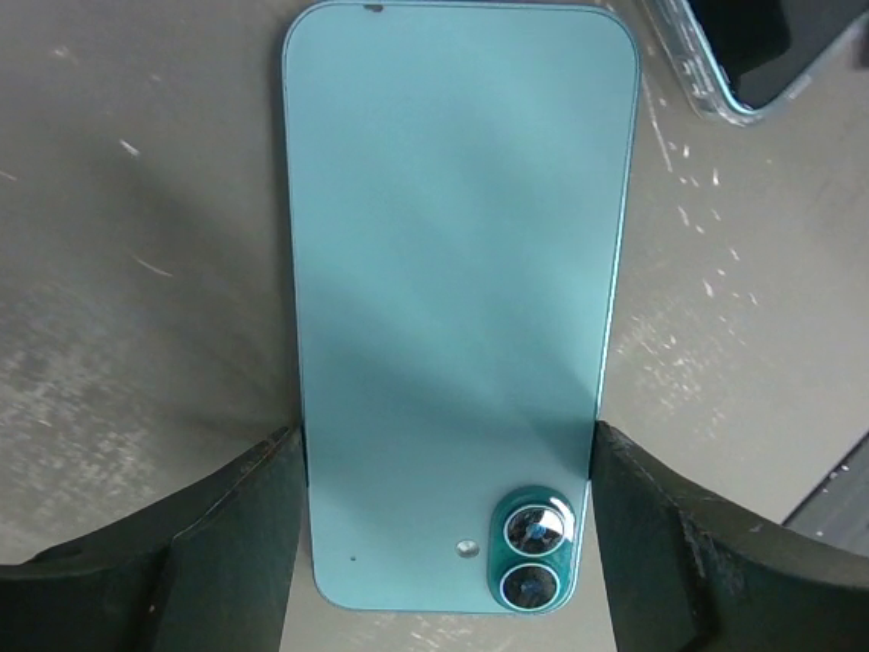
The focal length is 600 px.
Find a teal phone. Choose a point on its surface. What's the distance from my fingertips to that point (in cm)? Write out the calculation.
Where the fingertips would meet: at (447, 443), depth ≈ 14.9 cm
Teal phone: at (461, 130), depth ≈ 11.8 cm
Ahead = object depth − fingertip depth = 11.8 − 14.9 = -3.1 cm
Right of the fingertips ≈ 0.2 cm
Down from the fingertips ≈ -6.6 cm
Distance = √(ahead² + right² + down²) = √((-3.1)² + 0.2² + (-6.6)²) = 7.3 cm
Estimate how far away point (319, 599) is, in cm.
17.2
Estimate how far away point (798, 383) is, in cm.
21.1
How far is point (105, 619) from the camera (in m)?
0.062
